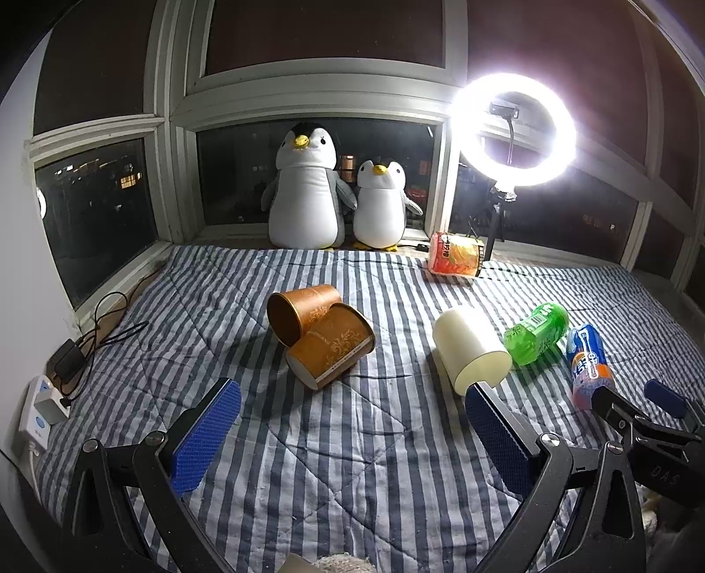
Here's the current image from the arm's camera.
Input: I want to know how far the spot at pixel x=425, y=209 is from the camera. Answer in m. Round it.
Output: 0.68 m
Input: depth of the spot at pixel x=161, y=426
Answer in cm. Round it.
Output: 22 cm
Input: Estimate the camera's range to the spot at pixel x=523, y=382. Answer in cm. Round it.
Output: 30 cm
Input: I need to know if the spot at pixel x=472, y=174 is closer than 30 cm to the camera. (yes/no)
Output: No
